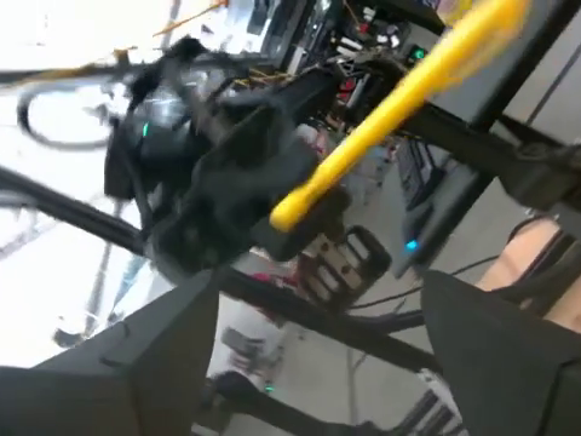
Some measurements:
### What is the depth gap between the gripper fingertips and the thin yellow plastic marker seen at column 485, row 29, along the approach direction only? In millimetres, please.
82

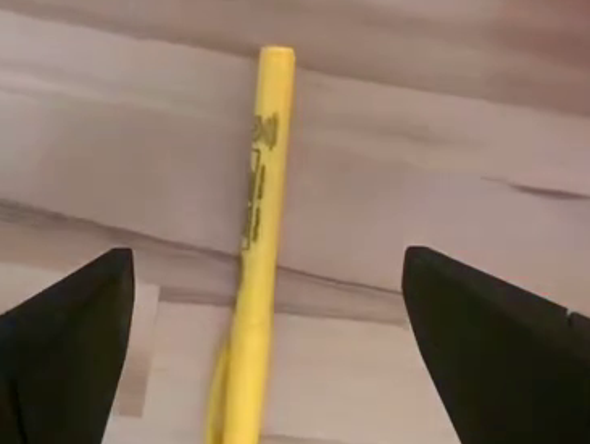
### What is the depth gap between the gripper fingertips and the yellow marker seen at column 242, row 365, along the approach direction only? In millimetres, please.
30

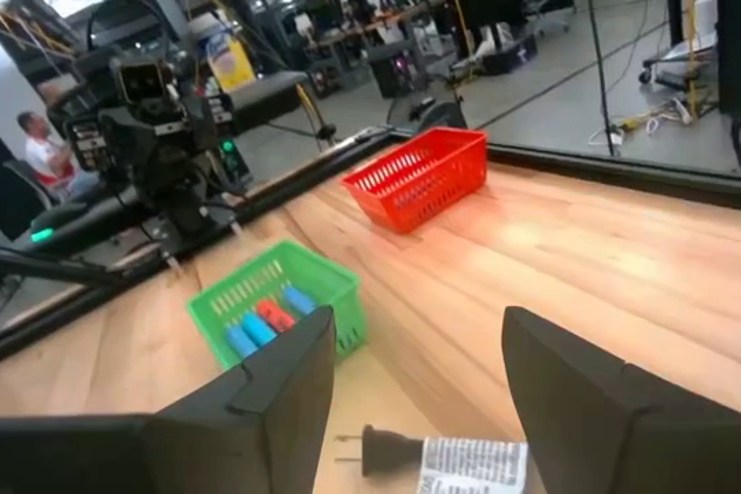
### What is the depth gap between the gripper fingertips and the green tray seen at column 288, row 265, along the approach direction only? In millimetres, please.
314

